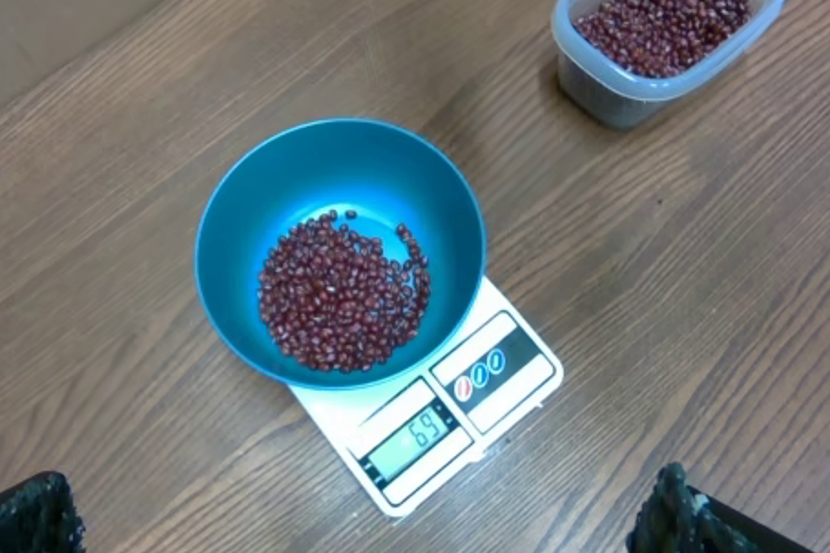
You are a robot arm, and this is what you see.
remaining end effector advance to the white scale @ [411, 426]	239 mm
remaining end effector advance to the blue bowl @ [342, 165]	323 mm
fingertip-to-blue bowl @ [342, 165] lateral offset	17 mm left
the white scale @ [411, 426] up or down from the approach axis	down
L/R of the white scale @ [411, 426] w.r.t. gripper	right
